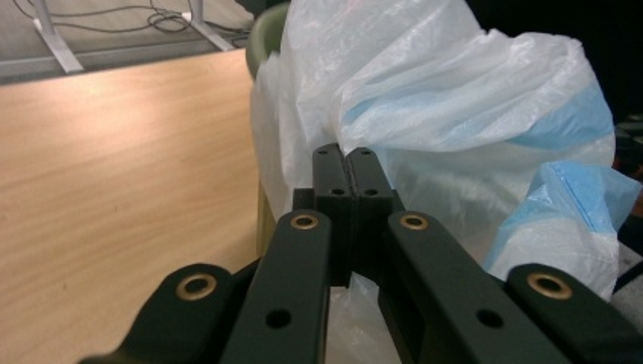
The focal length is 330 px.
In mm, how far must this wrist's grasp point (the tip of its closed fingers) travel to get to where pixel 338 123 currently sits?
25

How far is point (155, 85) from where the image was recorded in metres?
0.457

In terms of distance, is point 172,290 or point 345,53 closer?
point 172,290

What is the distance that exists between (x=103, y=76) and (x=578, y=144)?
0.521 metres

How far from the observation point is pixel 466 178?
0.452 feet

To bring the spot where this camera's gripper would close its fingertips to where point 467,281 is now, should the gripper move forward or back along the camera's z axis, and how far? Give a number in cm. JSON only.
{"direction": "back", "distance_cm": 4.9}

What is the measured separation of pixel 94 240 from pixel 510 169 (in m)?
0.315

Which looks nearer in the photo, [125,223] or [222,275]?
[222,275]

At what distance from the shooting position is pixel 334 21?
0.149 metres

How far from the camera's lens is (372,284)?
0.303 feet

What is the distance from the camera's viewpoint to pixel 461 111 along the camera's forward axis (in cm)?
13.7

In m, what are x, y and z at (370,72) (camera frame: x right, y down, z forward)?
(0.020, -0.045, 0.135)

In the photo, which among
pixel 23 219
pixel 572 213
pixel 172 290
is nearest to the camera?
pixel 172 290

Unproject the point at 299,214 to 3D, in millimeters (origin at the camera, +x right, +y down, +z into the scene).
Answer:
(-5, 8, 81)

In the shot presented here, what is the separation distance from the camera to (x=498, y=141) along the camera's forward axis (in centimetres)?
13.7

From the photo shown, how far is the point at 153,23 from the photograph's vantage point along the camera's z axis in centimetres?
187.9

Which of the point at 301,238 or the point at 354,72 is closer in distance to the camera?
the point at 301,238

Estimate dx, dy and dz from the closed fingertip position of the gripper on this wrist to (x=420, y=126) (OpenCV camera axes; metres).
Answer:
(0.035, -0.018, 0.025)

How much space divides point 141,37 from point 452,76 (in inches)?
79.96

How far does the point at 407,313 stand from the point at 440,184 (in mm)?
78

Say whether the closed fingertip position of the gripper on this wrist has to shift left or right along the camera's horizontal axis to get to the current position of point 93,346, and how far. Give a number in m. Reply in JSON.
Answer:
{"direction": "left", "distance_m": 0.165}

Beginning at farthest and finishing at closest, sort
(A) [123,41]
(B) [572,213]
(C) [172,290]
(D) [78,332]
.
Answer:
(A) [123,41] > (D) [78,332] > (B) [572,213] > (C) [172,290]

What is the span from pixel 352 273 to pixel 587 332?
53 millimetres

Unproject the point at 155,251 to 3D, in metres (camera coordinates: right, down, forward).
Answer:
(-0.146, 0.061, 0.289)

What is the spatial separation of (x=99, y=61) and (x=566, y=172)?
73.26 inches

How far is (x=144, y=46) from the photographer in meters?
1.690

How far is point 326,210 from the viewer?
0.087 m
